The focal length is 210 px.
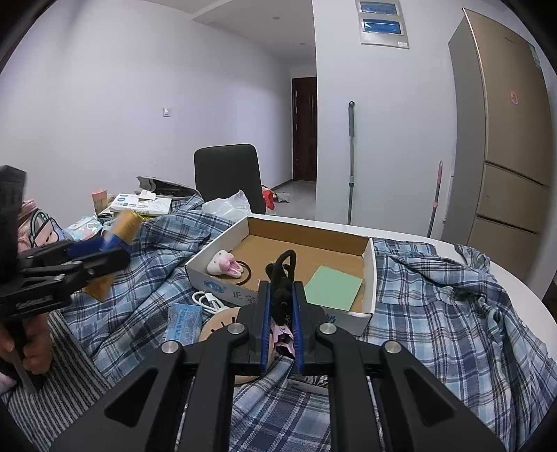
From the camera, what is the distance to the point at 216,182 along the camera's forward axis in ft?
3.591

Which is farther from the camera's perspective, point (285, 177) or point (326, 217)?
point (285, 177)

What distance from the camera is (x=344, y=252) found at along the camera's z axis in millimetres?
372

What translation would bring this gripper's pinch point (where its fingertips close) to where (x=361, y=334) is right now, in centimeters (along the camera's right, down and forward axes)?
(9.4, 8.0, 8.1)

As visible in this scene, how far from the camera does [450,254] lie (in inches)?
14.30

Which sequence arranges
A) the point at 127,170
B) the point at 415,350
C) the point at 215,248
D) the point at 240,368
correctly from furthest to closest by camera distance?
the point at 127,170, the point at 215,248, the point at 415,350, the point at 240,368

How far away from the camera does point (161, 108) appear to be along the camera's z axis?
1438 millimetres

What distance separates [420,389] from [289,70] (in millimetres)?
4632

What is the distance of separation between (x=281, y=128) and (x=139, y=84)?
9.058 ft

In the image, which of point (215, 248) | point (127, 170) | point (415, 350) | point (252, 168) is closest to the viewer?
point (415, 350)

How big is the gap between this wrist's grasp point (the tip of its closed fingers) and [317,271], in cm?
19.4

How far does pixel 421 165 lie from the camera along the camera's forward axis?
108.5 centimetres

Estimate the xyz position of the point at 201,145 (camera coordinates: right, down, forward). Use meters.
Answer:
(-0.797, -0.914, 2.014)

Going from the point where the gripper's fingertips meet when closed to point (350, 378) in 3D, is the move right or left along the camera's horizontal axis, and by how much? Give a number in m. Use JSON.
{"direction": "right", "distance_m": 0.020}

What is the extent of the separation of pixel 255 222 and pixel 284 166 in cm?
371.6

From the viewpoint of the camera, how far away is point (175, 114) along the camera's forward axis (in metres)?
1.598

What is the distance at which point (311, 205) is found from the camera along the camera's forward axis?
9.818 ft

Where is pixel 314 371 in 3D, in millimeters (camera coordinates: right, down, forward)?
(13, 48, 61)

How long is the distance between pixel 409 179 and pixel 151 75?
2.158 metres

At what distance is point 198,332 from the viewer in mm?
204

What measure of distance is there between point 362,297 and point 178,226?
34.2 centimetres

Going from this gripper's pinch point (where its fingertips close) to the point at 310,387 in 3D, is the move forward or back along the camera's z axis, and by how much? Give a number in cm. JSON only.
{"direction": "forward", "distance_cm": 2.0}

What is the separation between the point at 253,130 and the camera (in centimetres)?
280.9

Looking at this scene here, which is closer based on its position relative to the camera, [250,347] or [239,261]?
[250,347]

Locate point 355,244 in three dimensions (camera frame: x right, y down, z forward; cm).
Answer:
(13.8, 2.2, 35.9)

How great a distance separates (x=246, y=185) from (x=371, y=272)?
3.214ft

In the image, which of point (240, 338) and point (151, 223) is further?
point (151, 223)
